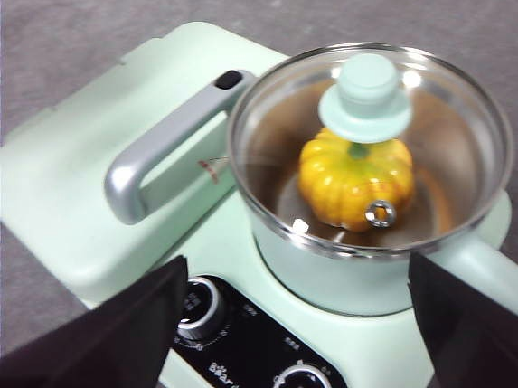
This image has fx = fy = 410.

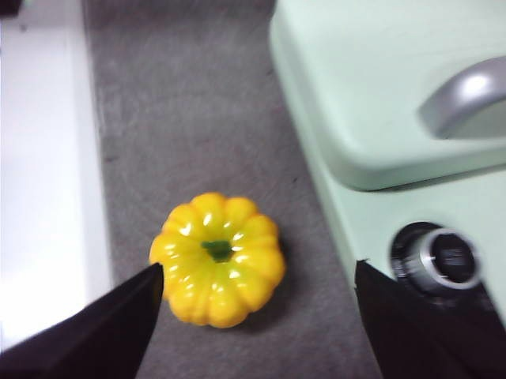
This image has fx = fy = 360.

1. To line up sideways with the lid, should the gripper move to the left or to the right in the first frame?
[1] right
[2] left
[1] right
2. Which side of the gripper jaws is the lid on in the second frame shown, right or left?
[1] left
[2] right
[2] right
